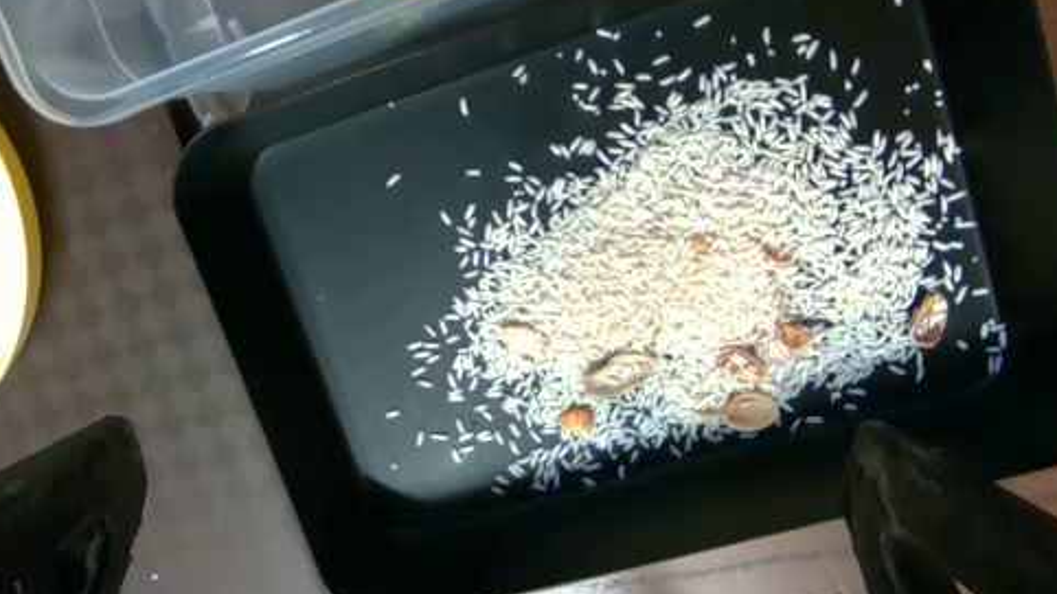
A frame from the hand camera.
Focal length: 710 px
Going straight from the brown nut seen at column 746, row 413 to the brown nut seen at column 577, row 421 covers 6.3 centimeters.
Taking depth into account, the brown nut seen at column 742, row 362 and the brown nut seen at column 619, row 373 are 4.5 centimeters apart.
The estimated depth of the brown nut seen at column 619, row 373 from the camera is 26.9 centimeters.
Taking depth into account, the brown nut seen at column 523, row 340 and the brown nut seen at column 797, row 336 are 10.1 centimeters apart.
